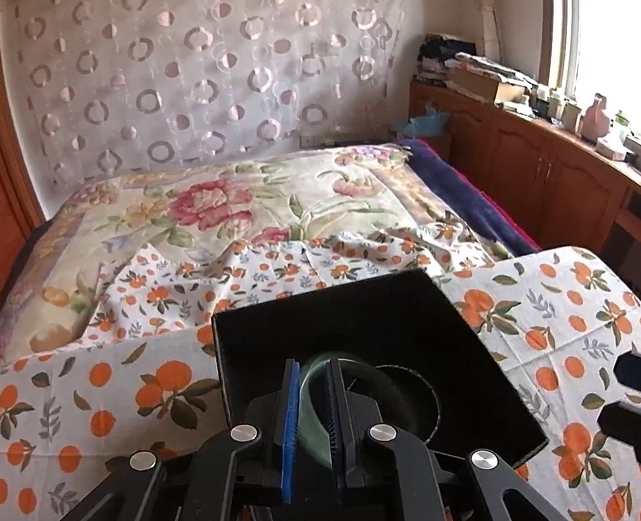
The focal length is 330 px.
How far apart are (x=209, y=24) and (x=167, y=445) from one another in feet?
6.324

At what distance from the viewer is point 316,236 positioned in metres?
0.799

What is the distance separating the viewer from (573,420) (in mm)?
156

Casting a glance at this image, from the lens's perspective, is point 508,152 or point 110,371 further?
point 508,152

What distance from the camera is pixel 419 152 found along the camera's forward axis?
1.235 metres

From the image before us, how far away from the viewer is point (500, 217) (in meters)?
0.887

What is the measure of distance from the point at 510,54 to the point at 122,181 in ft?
7.107

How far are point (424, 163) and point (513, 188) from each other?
0.561 meters

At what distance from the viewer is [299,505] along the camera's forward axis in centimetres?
13.2

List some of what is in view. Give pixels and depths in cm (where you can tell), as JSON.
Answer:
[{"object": "open black jewelry box", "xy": [429, 334], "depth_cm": 18.5}, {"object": "green jade bangle", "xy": [314, 405]}]

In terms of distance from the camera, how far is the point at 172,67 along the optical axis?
4.764 feet

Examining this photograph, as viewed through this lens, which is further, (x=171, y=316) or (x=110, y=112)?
(x=110, y=112)

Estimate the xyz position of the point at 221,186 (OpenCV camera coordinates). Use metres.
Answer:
(-0.326, -0.250, 1.042)

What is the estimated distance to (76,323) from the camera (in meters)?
0.543

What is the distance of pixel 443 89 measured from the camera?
163.8cm

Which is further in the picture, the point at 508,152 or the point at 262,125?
the point at 262,125

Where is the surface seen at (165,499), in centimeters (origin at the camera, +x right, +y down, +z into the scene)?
(-3.7, 5.6, 5.6)

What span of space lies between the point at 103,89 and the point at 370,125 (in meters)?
1.647
